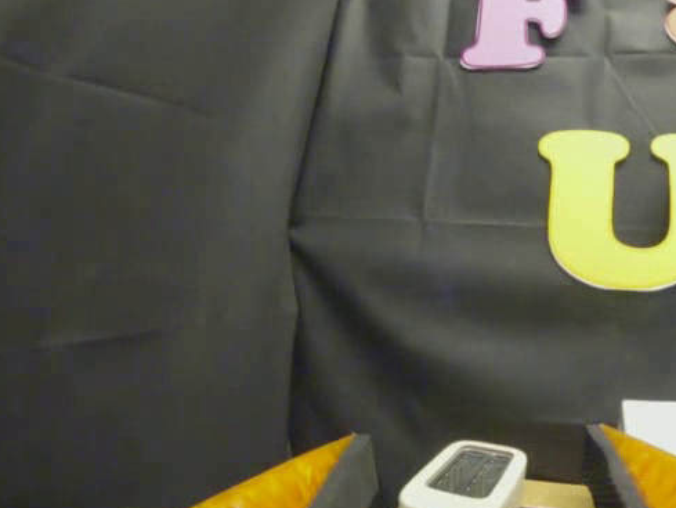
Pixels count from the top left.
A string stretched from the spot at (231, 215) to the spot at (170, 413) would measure 40.5 cm.
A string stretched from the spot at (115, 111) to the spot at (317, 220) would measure 49.7 cm.
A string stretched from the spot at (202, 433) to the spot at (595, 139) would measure 96.0 cm.
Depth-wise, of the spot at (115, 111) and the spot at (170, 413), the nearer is the spot at (115, 111).
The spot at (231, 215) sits 79.5 cm from the camera.
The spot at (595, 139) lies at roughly 70.1 cm from the camera.
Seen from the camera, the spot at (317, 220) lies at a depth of 93.8 cm.
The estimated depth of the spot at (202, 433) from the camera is 72.5 cm.
